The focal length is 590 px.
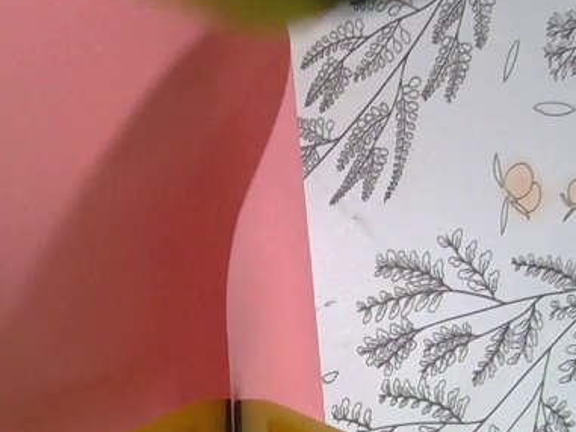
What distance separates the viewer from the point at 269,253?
12.2 centimetres

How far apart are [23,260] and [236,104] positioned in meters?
0.05

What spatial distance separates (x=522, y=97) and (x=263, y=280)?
0.270 ft

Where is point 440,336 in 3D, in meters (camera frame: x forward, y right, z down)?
(0.146, 0.036, 0.029)

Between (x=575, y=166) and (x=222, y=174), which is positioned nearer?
(x=222, y=174)

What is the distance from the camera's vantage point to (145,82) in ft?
0.36

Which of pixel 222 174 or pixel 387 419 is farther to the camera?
pixel 387 419

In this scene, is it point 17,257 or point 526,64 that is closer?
point 17,257

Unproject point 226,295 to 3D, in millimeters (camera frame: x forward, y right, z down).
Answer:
(118, -13, 16)

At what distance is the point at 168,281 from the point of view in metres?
0.11

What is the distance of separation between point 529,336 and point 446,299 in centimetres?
2.9

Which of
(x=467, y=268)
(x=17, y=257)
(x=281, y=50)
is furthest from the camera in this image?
(x=467, y=268)

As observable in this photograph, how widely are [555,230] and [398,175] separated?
51mm

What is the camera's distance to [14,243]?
10.0cm

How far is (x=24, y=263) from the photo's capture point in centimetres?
10.1

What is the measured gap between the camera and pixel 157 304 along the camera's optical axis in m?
0.11

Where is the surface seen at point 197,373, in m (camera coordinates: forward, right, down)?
(0.116, -0.018, 0.031)

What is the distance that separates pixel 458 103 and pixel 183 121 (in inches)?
2.71

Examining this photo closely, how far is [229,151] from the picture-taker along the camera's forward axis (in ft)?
0.38

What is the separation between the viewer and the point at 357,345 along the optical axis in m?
0.14

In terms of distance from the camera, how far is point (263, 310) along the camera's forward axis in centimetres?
12.2

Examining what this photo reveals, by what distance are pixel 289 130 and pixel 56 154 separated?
0.156ft

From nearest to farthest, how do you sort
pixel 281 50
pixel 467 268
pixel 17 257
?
pixel 17 257
pixel 281 50
pixel 467 268
